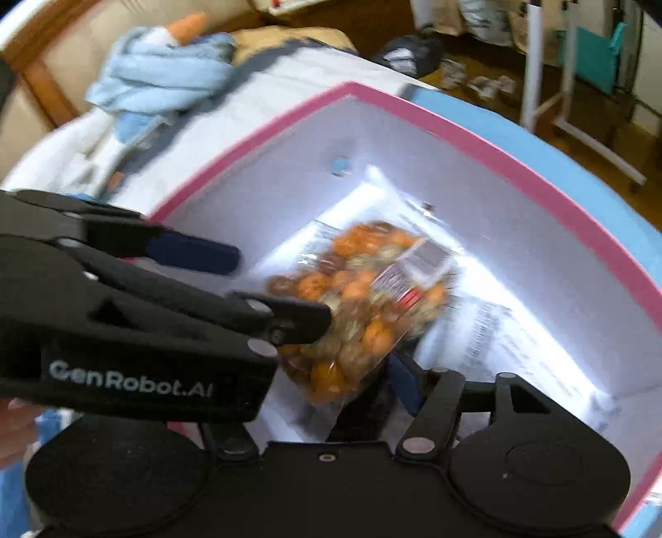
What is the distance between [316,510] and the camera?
0.041 metres

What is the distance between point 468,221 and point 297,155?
0.436 ft

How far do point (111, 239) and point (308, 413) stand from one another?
0.525 feet

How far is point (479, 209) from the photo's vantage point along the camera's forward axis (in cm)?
17.4

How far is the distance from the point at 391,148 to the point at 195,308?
197 mm

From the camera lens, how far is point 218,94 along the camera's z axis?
0.534m

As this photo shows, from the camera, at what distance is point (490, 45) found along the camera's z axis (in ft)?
3.033

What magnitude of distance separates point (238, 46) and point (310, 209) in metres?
0.704

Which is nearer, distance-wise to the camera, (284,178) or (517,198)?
(517,198)

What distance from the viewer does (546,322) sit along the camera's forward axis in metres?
0.173

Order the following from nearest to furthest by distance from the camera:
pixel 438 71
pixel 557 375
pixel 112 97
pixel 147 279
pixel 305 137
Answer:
pixel 147 279
pixel 557 375
pixel 305 137
pixel 112 97
pixel 438 71

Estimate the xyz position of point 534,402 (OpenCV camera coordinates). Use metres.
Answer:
(0.060, 0.033, 0.069)

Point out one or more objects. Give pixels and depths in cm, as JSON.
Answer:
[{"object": "light blue cloth", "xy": [165, 78], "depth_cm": 47.2}]

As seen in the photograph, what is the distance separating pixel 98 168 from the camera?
0.520m

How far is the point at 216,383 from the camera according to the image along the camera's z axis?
0.062 metres

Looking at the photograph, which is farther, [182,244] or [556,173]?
[556,173]

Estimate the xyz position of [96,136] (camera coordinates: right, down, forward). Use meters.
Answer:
(-0.560, -0.367, 0.533)

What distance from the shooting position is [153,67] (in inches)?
17.73
